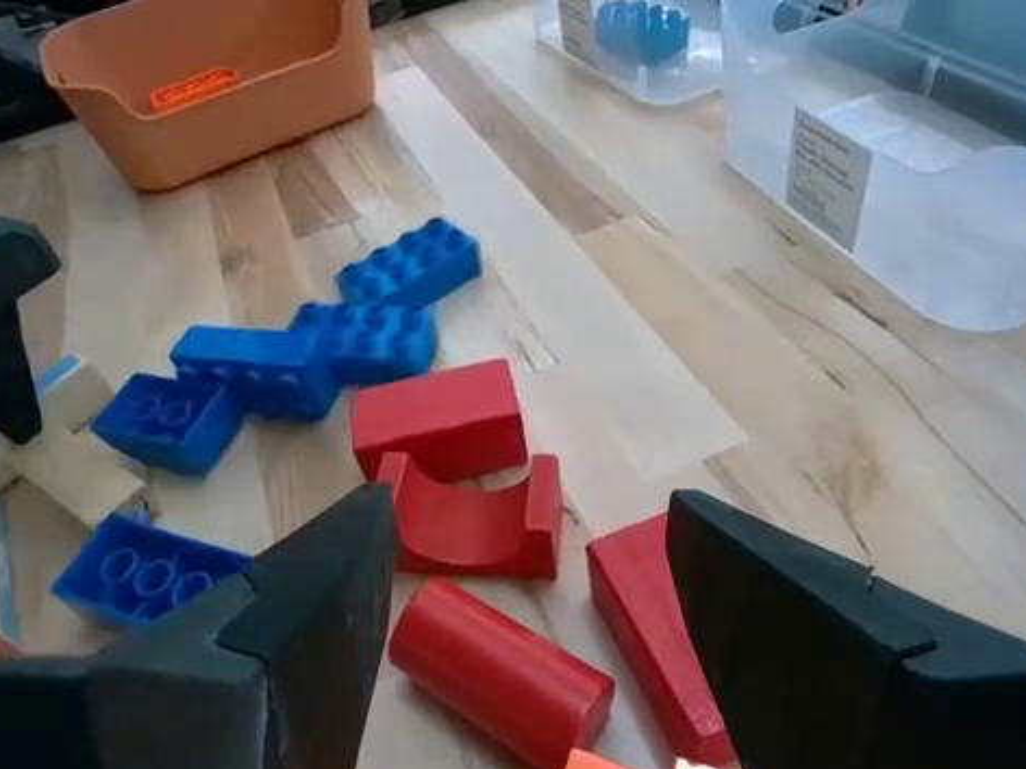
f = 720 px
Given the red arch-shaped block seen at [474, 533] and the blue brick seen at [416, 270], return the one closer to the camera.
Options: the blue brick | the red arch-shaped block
the red arch-shaped block

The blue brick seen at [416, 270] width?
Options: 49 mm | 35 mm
35 mm

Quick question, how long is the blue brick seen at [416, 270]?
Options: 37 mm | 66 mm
66 mm

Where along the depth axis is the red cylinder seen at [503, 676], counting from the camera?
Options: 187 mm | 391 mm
187 mm

